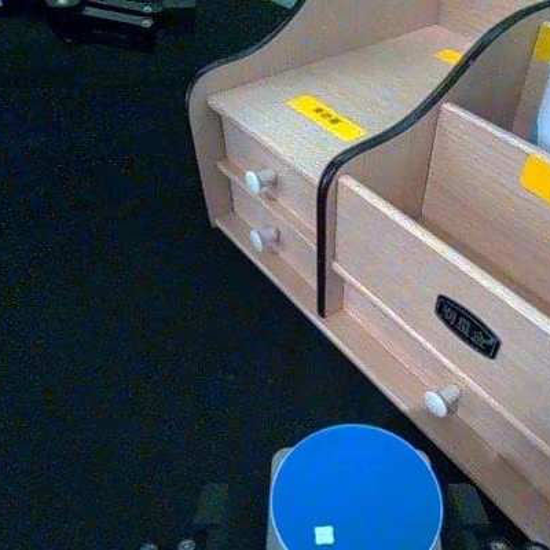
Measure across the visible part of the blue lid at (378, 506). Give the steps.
True size: about 5.3 cm
Endpoints: (271, 506), (442, 506)
Size in pixels = 442 - 271 = 171 px
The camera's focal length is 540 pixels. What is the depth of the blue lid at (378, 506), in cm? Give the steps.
Distance from the camera = focal length * true size / size in pixels = 540 * 5.3 / 171 = 16.7 cm
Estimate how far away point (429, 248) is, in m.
0.20
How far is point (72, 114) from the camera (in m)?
0.44
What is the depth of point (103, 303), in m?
0.30
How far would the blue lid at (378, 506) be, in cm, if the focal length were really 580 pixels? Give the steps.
Distance from the camera = focal length * true size / size in pixels = 580 * 5.3 / 171 = 18.0 cm
